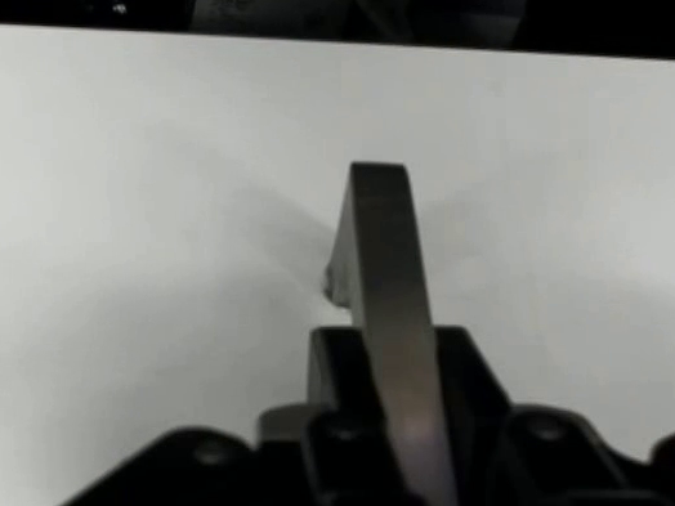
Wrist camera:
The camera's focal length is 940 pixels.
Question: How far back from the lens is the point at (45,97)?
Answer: around 0.235 m

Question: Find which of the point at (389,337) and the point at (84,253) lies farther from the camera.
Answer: the point at (84,253)

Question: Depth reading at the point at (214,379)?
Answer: around 0.185 m

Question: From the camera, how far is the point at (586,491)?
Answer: around 0.111 m

